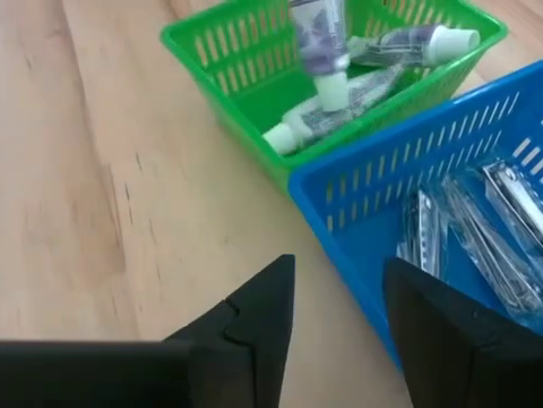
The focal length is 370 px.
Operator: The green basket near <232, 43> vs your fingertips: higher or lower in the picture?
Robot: higher
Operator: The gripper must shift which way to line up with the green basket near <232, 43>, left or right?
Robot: left
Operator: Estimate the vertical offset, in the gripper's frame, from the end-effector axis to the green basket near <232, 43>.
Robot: 70 mm up
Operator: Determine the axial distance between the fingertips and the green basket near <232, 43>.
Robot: approx. 144 mm
